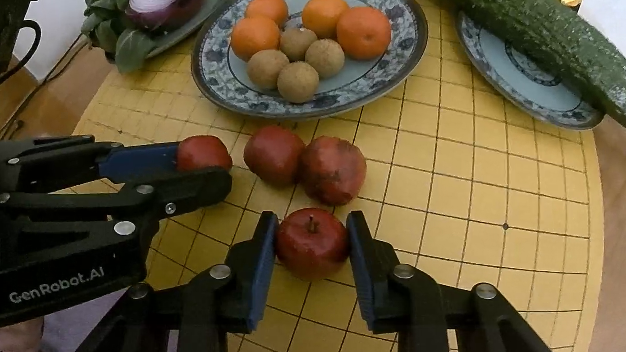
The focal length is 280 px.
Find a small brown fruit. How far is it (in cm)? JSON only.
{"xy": [324, 56], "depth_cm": 15.8}
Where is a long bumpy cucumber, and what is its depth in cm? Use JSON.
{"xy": [504, 2], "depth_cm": 13.4}
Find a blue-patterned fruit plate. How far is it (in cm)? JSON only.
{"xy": [219, 72], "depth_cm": 18.9}
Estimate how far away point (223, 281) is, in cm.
7.3
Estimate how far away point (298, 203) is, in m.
0.14
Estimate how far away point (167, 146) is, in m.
0.14
